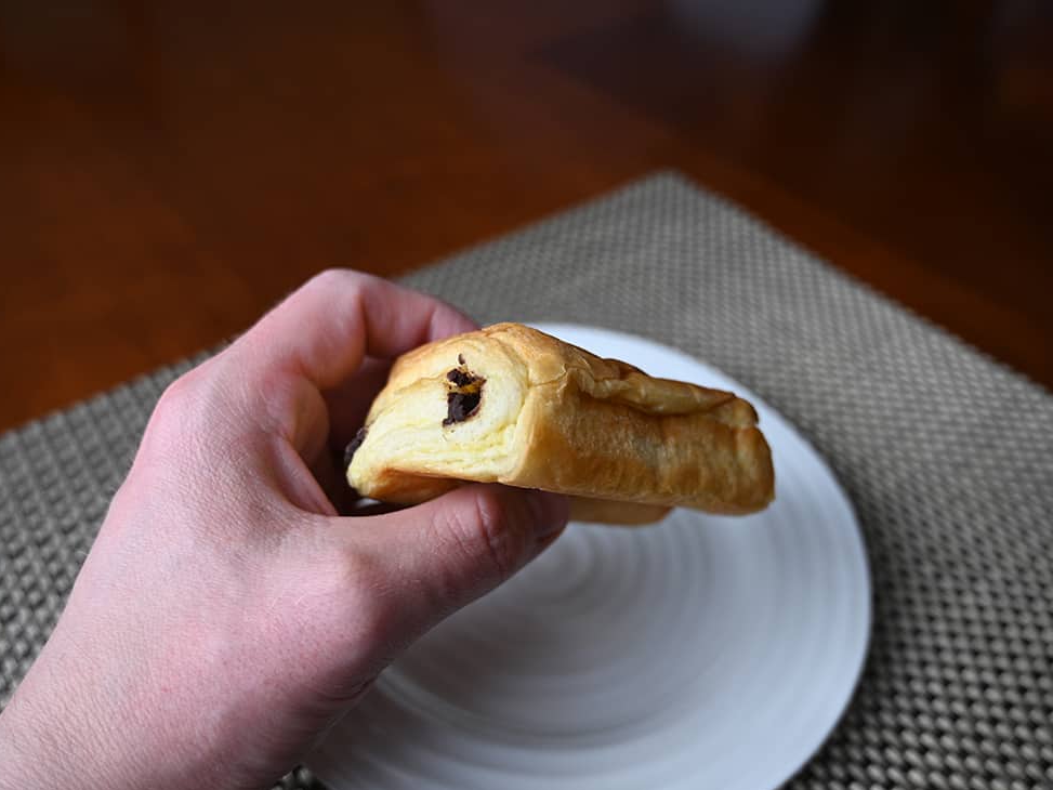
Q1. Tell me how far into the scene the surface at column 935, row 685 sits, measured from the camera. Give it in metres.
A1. 0.426

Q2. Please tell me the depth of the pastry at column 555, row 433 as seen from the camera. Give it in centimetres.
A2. 32.2

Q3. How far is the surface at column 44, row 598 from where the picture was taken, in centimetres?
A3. 43.8

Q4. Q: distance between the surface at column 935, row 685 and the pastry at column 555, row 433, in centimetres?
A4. 18.7

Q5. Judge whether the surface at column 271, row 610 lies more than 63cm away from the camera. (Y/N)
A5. N

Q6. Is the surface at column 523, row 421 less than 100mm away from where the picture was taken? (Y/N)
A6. N

